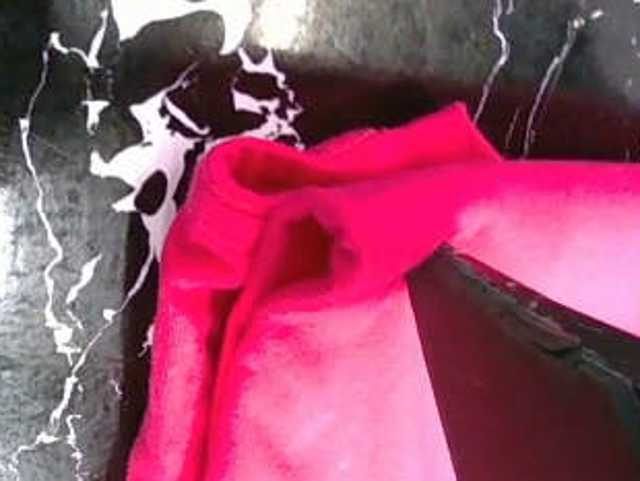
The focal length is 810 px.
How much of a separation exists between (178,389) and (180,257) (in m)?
0.030

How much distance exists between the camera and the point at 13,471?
0.586 ft

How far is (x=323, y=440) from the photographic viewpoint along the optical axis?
0.546 ft

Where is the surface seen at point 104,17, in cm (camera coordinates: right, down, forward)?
(-3.8, -3.9, 13.6)

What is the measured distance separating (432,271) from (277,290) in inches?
1.08

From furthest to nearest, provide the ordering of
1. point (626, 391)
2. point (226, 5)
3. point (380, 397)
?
point (380, 397), point (226, 5), point (626, 391)

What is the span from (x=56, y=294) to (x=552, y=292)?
0.100 m

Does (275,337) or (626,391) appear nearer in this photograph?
(626,391)

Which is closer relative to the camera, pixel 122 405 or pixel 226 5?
pixel 226 5

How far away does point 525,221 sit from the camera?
6.19 inches

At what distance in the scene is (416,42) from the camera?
17.1cm

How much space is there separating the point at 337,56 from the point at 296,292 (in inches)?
1.96

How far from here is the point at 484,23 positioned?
7.00 inches

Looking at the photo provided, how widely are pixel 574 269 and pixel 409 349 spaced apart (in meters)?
0.037

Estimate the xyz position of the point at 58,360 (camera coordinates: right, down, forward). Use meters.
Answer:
(-0.056, 0.026, 0.169)

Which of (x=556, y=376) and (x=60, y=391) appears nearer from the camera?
(x=556, y=376)

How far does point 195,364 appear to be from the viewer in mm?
162

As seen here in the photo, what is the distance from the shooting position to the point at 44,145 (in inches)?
5.61

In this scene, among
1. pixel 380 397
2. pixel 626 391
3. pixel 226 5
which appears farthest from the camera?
pixel 380 397

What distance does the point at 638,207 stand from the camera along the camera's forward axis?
0.575ft

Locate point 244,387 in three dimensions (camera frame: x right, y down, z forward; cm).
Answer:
(-1.4, 2.7, 15.2)

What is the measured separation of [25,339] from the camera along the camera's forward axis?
0.532 ft
